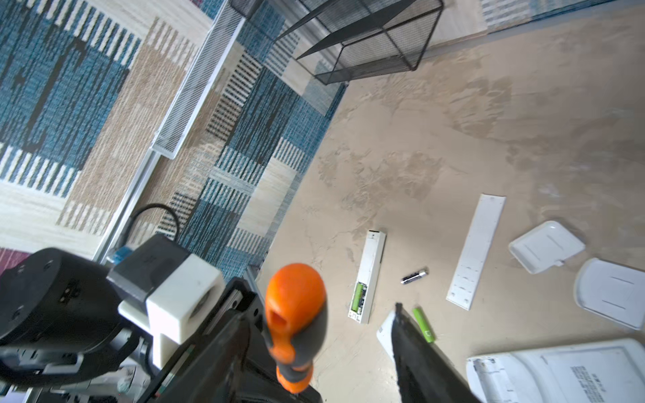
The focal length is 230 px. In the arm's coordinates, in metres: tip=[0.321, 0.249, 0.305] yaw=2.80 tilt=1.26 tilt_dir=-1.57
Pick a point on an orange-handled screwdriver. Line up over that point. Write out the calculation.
Orange-handled screwdriver: at (296, 294)
Where the gripper would land: (499, 358)
Offset right in the picture ≈ 0.026 m, ignoring height (the point only appears left of the landing spot because of the viewpoint)
Offset up in the picture ≈ 0.001 m
Picture right, in the arm's axes = (cos(yaw), sin(yaw)) = (cos(2.80), sin(2.80)) = (-0.942, 0.335)
Picture up, in the arm's axes = (-sin(yaw), cos(yaw)) = (-0.335, -0.942)
Move = offset right × picture right + offset up × picture up = 0.026 × (-0.942, 0.335) + 0.001 × (-0.335, -0.942) = (-0.025, 0.008) m
New position = tip + move = (0.321, 0.249) + (-0.025, 0.008) = (0.296, 0.257) m
Length of the move = √((-0.025)² + 0.008²) = 0.026 m
Lined up already (within 0.02 m)? 0.026 ≥ 0.02, so no
